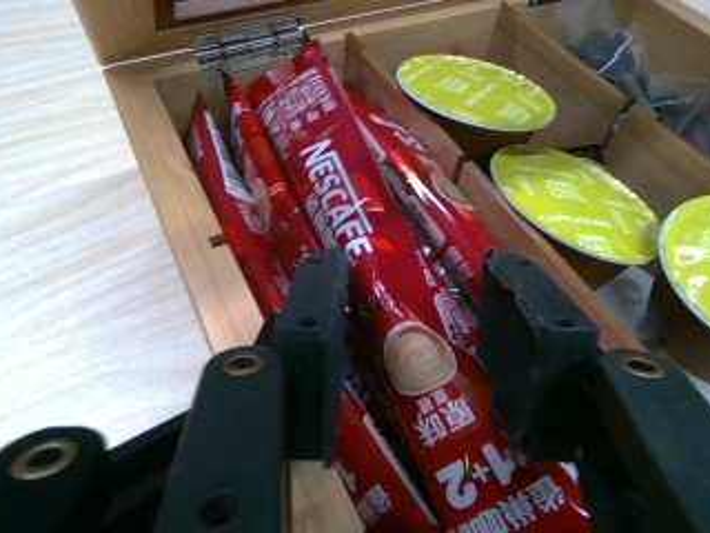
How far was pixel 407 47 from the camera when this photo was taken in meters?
0.179

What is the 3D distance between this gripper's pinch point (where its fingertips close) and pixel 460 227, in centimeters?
2.2

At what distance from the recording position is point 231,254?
111 millimetres

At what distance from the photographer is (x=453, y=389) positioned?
0.087 m

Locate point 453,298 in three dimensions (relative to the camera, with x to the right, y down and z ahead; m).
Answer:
(0.022, 0.007, 0.108)

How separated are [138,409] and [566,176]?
15.5 cm

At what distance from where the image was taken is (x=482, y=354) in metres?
0.088

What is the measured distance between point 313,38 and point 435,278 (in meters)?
0.104

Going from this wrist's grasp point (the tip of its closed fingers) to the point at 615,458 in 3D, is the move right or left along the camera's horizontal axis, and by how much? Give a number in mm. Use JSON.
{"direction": "right", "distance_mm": 19}

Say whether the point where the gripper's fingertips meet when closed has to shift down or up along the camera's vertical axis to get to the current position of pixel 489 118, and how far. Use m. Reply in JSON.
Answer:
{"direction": "up", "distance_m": 0.051}

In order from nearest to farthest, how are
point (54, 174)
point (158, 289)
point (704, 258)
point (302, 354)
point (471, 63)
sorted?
point (302, 354)
point (704, 258)
point (471, 63)
point (158, 289)
point (54, 174)

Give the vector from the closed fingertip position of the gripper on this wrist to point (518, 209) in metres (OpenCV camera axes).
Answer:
(0.027, -0.022, 0.008)

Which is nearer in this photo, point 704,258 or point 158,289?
point 704,258

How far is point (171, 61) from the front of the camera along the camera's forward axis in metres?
0.152

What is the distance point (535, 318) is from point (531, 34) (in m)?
0.153

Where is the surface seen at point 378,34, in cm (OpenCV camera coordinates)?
(0.8, -8.2, 17.1)

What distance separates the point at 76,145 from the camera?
9.34 inches

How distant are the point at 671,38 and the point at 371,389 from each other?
205 mm

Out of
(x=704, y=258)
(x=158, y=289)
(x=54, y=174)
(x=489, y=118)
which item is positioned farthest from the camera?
(x=54, y=174)

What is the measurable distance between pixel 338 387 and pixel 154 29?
11.7 centimetres

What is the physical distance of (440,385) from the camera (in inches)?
3.45

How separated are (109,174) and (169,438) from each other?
0.638 feet

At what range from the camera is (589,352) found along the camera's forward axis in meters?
0.067

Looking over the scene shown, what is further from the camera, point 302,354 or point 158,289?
point 158,289

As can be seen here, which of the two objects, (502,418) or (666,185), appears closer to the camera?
(502,418)

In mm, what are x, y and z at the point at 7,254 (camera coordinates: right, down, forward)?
(-139, -5, 198)

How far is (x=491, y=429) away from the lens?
0.268ft
